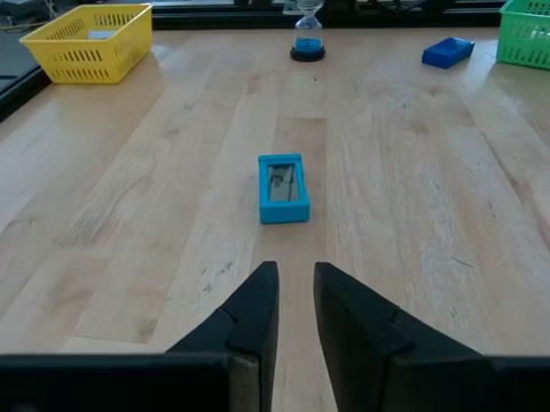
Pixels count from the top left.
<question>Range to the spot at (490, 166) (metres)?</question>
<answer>0.303 metres</answer>
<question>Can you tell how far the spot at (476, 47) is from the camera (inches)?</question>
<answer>19.4 inches</answer>
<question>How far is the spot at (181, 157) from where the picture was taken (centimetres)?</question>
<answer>32.6 centimetres</answer>
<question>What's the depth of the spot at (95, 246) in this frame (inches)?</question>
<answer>9.8 inches</answer>
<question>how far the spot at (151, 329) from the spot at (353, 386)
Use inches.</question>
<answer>6.1 inches</answer>
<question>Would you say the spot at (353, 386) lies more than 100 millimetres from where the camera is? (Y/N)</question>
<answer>N</answer>
